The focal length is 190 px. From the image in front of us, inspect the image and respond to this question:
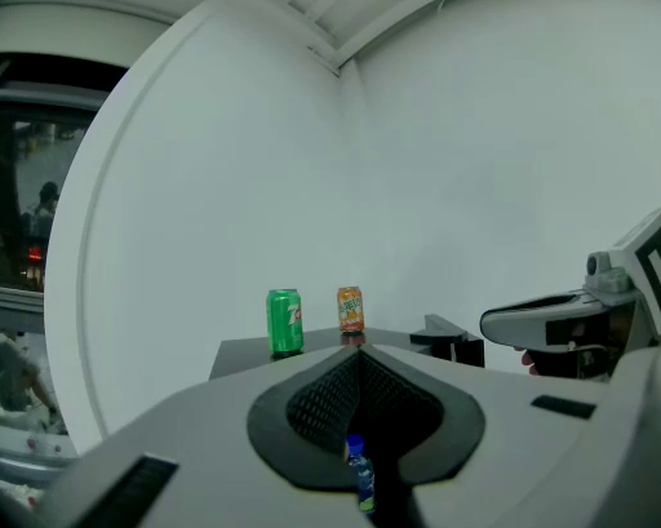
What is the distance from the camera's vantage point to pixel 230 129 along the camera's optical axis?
559 millimetres

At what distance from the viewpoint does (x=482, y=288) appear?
563 millimetres

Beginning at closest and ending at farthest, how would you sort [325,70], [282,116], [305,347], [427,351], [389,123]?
[427,351], [305,347], [282,116], [389,123], [325,70]

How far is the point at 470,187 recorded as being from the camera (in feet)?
1.912

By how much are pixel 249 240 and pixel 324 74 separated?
124.7 cm

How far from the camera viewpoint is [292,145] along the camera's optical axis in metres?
0.726

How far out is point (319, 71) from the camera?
917 mm

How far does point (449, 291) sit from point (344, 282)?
16.38 inches

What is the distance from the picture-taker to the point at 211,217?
511mm

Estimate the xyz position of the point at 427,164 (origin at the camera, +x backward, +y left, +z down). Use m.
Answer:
(-0.690, -0.407, -0.417)

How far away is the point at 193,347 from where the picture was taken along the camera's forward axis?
43.8 centimetres

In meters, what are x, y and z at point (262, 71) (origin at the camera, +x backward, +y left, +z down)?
(-0.651, 0.352, -0.891)

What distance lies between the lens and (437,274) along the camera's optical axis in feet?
2.209

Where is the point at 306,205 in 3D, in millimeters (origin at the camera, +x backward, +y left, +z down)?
(-736, 96, -225)

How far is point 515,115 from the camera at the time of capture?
42.2 centimetres

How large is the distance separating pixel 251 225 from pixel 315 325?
0.402 meters

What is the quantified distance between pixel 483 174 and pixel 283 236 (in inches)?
30.36

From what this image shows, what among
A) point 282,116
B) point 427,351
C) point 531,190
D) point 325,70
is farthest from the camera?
point 325,70

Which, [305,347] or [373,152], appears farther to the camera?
[373,152]

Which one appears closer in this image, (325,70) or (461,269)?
(461,269)

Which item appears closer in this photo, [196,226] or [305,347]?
[305,347]

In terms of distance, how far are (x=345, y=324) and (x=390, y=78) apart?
1.301 m

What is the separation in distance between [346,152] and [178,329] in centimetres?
103.9
